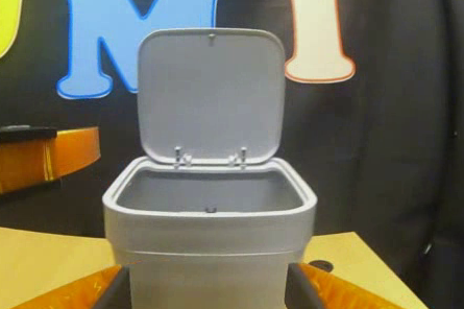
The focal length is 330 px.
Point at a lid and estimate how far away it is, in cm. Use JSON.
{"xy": [211, 68], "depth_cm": 42.7}
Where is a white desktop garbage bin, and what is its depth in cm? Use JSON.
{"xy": [211, 204], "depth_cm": 47.2}
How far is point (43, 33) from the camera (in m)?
0.608
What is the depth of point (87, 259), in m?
0.577
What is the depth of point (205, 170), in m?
0.455
